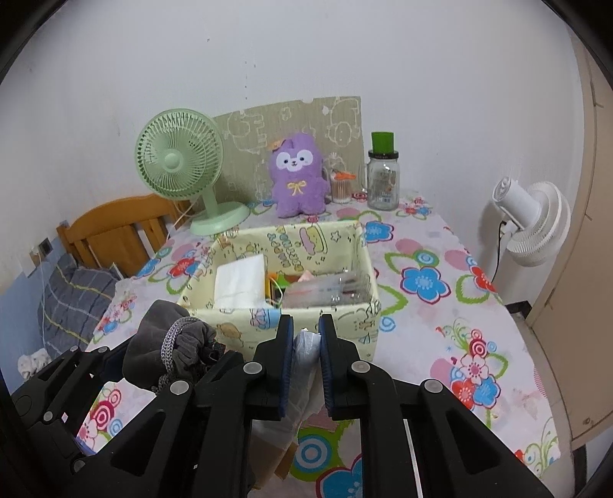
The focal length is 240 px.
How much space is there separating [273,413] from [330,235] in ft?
0.86

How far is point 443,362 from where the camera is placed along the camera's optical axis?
217mm

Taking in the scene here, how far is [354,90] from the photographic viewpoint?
48.9 centimetres

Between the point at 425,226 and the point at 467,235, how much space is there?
0.41 m

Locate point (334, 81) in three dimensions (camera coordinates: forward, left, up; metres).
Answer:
(0.478, -0.077, 0.471)

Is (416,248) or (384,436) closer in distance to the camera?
(384,436)

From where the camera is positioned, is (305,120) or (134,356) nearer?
(134,356)

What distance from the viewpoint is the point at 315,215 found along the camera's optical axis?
556mm

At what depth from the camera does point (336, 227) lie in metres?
0.30

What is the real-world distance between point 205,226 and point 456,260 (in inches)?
22.27

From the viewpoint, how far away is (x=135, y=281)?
1.418ft

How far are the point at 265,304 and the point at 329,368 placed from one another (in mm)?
170

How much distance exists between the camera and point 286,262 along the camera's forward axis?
0.33 meters

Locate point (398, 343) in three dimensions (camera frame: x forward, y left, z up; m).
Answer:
(0.253, -0.111, -0.096)

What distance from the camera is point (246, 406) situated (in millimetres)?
64

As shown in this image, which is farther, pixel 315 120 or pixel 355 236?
pixel 315 120

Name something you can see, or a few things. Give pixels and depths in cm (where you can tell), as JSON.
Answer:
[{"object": "box", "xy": [245, 321], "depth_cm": 19.4}, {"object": "white plastic packet", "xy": [304, 349], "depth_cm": 11.3}, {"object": "floral tablecloth", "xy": [428, 318], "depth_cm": 27.3}, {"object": "green fan", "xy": [179, 164], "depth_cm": 40.9}, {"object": "green lid", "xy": [382, 142], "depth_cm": 45.1}, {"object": "clear plastic package", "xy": [329, 289]}]

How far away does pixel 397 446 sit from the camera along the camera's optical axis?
0.138 feet
